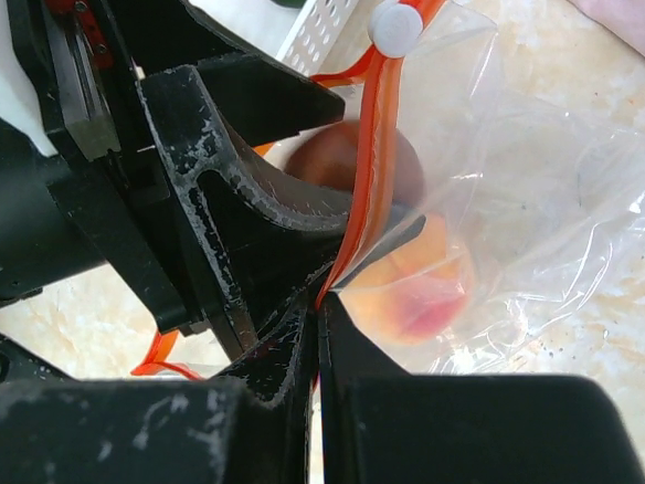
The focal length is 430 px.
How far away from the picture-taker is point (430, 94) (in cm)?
32.5

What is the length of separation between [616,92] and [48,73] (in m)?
0.344

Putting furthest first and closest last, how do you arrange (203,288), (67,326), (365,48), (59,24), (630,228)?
(67,326), (365,48), (630,228), (203,288), (59,24)

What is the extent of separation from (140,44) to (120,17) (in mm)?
10

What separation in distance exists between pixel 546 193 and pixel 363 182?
236mm

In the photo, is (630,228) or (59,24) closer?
(59,24)

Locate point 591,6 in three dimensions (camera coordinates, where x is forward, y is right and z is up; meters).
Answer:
(0.287, 0.184, 0.161)

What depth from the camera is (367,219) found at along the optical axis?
127 millimetres

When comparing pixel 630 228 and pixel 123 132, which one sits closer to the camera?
pixel 123 132

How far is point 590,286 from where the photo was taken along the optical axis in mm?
304

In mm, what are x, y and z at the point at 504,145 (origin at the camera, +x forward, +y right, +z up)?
(314, 134, 71)

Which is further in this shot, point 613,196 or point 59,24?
point 613,196

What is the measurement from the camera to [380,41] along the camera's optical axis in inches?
5.22

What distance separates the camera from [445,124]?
32.2 centimetres

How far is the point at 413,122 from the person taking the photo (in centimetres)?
32.7

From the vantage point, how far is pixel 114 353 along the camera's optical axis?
0.396 m

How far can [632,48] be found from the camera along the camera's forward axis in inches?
11.51

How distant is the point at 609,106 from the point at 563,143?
0.038 meters

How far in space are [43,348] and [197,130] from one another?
0.414m

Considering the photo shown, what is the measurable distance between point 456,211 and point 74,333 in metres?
0.359

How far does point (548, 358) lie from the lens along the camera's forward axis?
1.021ft

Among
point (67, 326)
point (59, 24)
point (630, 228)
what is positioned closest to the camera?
point (59, 24)

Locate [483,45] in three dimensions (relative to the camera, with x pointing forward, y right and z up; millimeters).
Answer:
(315, 119, 145)
